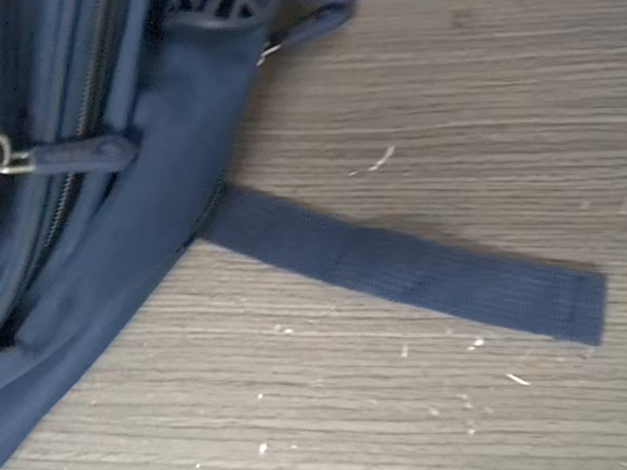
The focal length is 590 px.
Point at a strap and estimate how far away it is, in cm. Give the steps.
Pixel: (537, 298)
Opposite edges: (397, 301), (413, 236)
Span in the image = √((413 − 397)² + (301 − 236)²) = 67 px
Real span ≈ 2.3 cm
Distance from the camera = focal length × real span ÷ span in the image = 590 × 2.3 ÷ 67 = 20.3 cm
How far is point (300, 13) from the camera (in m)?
0.238
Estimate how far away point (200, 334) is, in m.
0.227
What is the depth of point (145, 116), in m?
0.193
